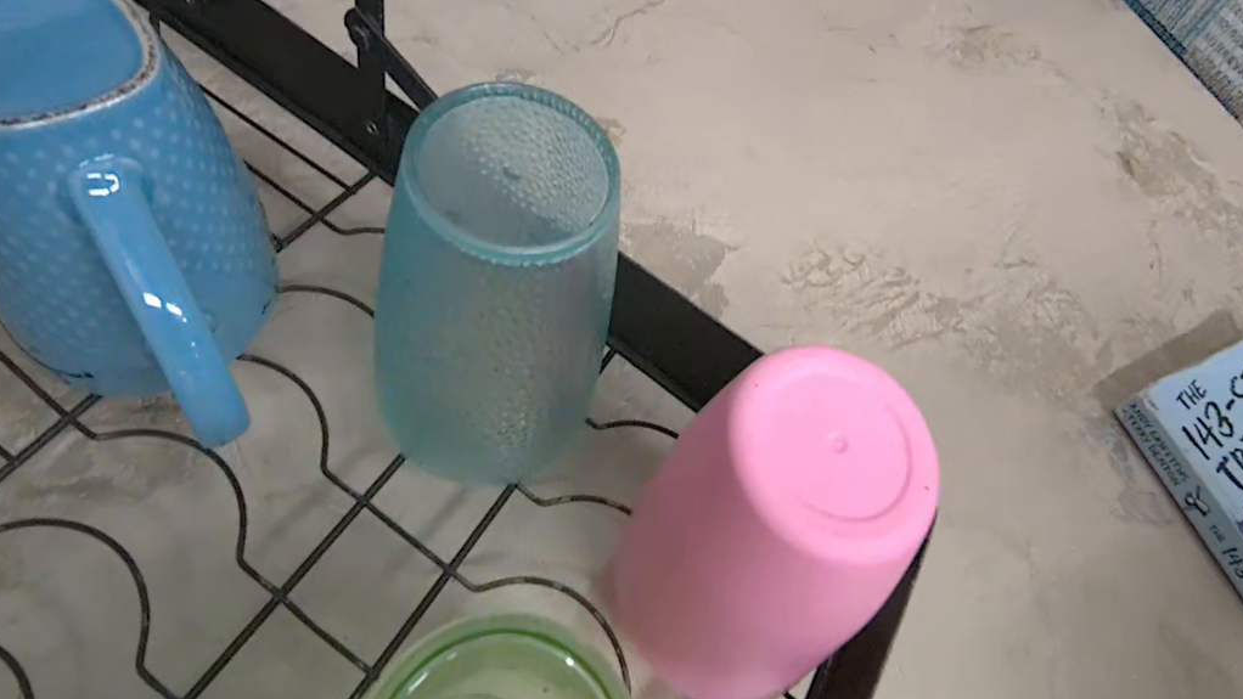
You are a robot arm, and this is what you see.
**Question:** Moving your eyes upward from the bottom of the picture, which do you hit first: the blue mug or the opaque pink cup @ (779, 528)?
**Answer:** The opaque pink cup

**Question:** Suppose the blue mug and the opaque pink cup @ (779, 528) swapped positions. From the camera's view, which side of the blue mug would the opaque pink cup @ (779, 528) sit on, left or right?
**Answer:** Left

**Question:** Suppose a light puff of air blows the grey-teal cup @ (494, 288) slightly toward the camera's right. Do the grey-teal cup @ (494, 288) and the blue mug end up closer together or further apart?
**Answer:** Further apart

